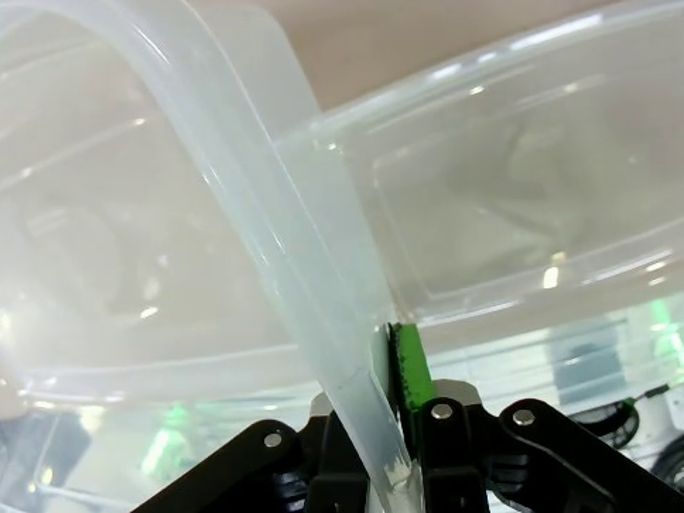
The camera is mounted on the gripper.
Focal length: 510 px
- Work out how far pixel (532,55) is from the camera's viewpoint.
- 0.29 m
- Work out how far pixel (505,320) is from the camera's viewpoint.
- 0.37 m
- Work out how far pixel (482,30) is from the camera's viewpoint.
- 0.29 m
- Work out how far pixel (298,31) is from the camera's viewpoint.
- 0.31 m
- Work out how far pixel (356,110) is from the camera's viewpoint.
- 0.32 m
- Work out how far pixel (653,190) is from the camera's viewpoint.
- 0.30 m
